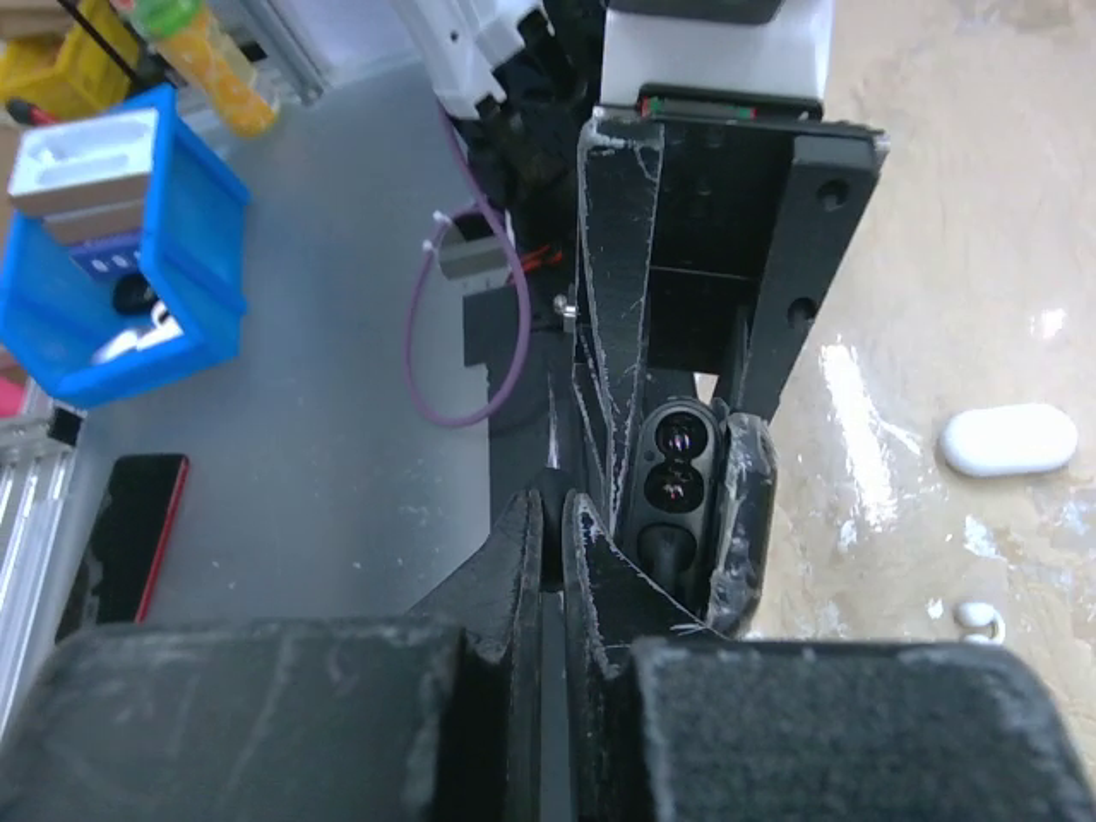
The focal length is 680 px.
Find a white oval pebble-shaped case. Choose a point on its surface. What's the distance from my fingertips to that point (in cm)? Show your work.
Where the fingertips would meet: at (555, 502), depth ≈ 14.9 cm
White oval pebble-shaped case: at (1009, 439), depth ≈ 36.8 cm
Ahead = object depth − fingertip depth = 36.8 − 14.9 = 21.9 cm
Right of the fingertips ≈ 24.9 cm
Down from the fingertips ≈ -0.8 cm
Straight-line distance = √(ahead² + right² + down²) = √(21.9² + 24.9² + (-0.8)²) = 33.2 cm
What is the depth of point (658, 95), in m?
0.18
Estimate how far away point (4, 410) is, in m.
0.59
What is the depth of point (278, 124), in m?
0.71
